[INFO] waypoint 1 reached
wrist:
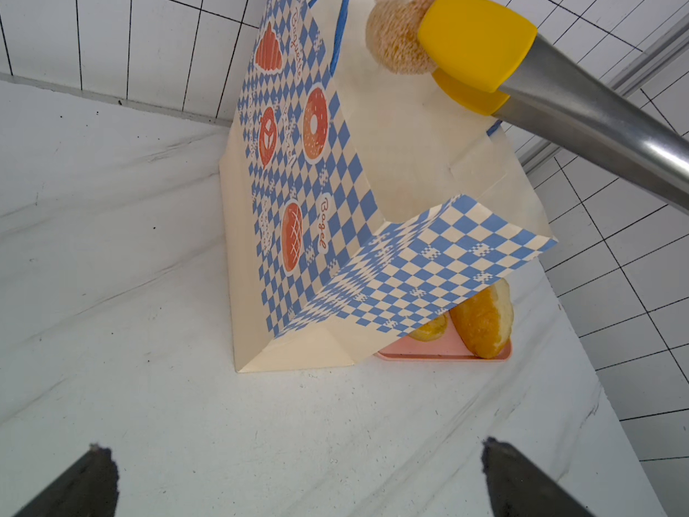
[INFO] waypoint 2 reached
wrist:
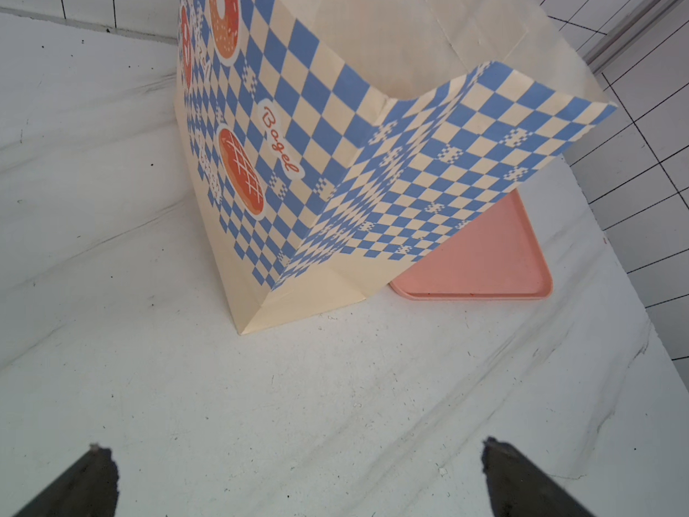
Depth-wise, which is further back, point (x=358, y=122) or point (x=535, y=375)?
point (x=535, y=375)
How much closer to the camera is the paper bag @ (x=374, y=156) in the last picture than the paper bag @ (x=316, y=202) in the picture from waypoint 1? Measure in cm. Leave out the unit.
9.1
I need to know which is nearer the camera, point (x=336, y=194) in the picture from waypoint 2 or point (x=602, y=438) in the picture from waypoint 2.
point (x=336, y=194) in the picture from waypoint 2
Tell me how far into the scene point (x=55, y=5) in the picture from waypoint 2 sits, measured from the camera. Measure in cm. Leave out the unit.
38.4
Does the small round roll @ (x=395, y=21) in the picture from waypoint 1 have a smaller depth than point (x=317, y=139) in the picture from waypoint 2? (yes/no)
No
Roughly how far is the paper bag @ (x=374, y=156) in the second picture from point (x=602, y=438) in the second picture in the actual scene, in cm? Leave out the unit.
53.6
